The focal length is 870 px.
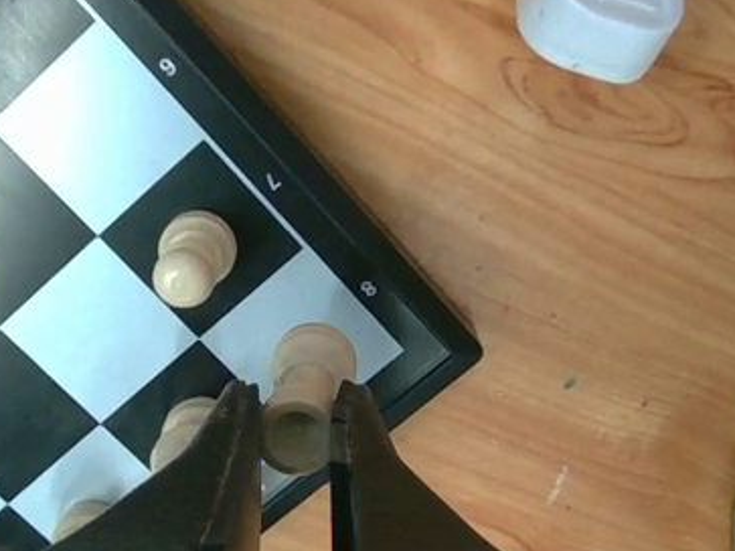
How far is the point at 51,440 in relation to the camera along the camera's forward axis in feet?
0.652

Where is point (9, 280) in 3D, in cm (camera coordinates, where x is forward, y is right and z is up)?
(18.8, -7.9, -0.1)

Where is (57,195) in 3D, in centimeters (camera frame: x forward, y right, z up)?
(18.3, -6.6, 1.7)

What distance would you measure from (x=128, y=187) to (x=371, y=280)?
0.056 metres

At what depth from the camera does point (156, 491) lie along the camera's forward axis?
94 mm

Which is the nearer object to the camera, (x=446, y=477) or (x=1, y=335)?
(x=1, y=335)

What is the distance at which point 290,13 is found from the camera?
192 millimetres

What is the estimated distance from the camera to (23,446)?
19.9 centimetres

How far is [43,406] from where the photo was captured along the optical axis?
196 mm

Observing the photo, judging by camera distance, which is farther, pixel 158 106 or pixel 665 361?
pixel 665 361

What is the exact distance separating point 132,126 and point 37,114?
0.020 metres

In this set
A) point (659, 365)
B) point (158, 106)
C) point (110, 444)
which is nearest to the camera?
point (158, 106)

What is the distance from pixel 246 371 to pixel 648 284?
99mm

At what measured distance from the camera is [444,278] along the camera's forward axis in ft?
0.691

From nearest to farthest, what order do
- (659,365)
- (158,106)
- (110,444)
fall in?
(158,106)
(110,444)
(659,365)

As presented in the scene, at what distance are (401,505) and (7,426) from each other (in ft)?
0.451

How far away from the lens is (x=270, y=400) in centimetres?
13.9

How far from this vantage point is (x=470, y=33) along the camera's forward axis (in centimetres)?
19.5

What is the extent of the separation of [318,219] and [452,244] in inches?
1.46

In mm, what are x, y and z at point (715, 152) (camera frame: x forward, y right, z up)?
(205, 81, 28)

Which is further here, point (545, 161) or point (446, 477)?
point (446, 477)

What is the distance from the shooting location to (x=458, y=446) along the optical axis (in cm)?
22.3
